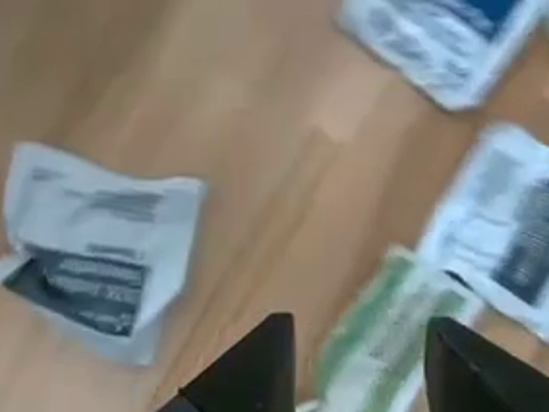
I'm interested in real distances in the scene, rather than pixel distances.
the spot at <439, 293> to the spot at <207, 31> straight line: 10.0 cm
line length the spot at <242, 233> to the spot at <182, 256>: 1.8 cm
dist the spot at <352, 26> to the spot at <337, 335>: 8.8 cm
